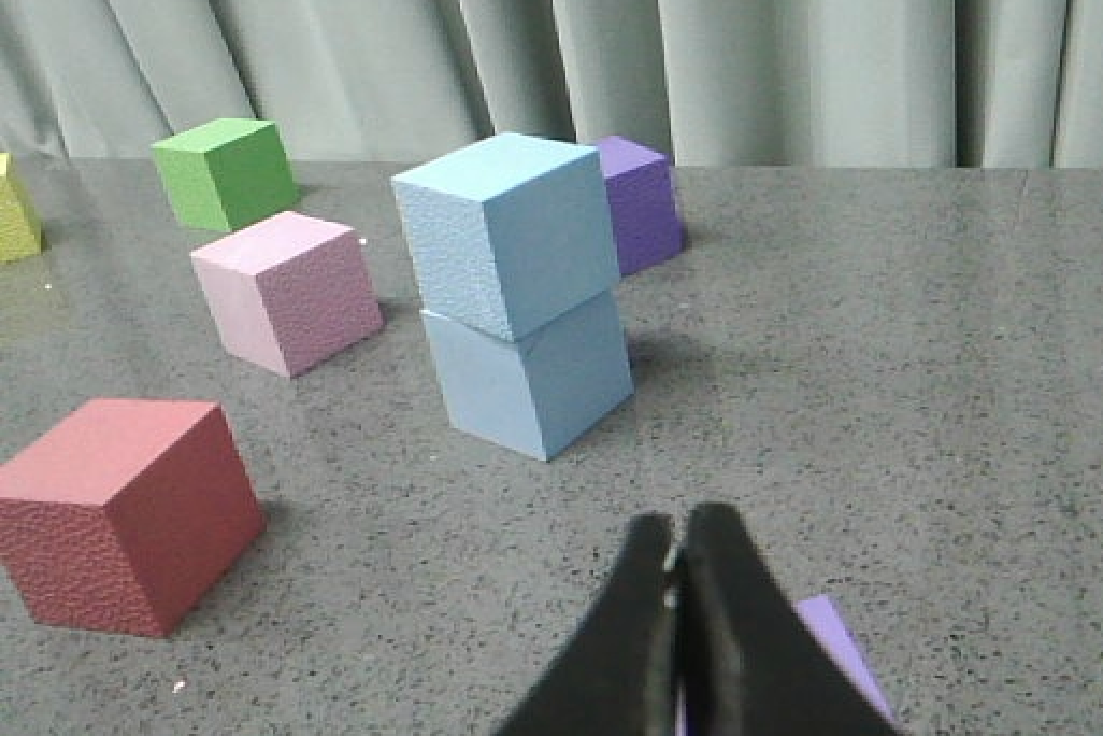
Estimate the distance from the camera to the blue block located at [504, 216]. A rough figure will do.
40 cm
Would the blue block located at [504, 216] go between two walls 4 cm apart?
No
